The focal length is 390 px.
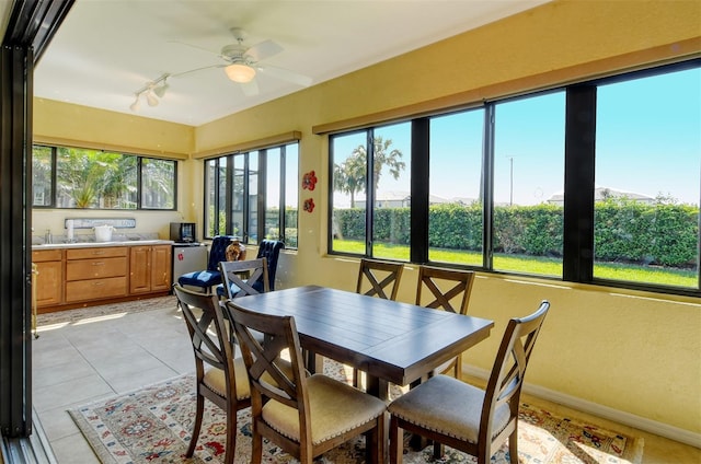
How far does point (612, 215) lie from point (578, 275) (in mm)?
469

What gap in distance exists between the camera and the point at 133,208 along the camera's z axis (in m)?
6.23

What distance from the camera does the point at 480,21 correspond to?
9.92 ft

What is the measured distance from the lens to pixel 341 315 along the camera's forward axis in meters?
2.23

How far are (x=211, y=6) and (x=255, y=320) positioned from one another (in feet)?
8.25

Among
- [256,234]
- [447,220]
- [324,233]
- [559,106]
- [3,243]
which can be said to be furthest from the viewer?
[256,234]

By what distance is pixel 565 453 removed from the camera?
2.14m

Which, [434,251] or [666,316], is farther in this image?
[434,251]

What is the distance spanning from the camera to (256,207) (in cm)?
556

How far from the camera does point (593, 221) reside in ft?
8.83

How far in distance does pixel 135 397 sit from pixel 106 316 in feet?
8.53

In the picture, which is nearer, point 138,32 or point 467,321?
point 467,321

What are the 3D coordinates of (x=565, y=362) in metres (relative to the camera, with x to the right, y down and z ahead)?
(1.52, 0.93, 2.73)

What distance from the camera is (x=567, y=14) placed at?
265cm

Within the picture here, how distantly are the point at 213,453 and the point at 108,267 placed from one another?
4.29m

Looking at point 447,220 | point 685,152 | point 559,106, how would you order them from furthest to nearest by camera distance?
point 447,220
point 559,106
point 685,152

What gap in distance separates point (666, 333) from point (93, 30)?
4.84 m

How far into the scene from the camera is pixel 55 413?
2502mm

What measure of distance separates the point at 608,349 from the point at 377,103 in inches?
112

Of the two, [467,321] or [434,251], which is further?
[434,251]

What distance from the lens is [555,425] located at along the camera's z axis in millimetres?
2439

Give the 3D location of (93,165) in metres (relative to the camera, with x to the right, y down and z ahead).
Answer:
(-3.89, -1.00, 5.84)

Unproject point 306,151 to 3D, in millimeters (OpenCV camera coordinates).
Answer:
(-533, -967, 4629)
